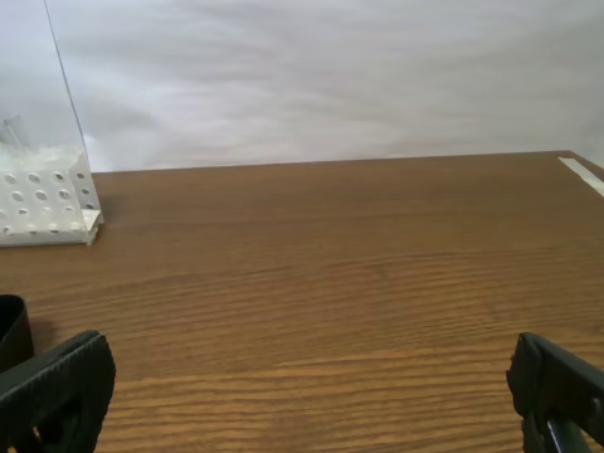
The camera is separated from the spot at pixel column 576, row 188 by 59 centimetres.
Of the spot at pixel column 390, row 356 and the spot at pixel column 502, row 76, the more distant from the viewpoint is the spot at pixel column 502, row 76.
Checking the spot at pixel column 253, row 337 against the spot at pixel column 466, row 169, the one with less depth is the spot at pixel column 253, row 337.
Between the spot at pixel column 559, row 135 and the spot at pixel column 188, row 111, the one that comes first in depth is the spot at pixel column 188, row 111.
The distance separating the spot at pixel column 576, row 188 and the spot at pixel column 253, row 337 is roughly 52 centimetres.
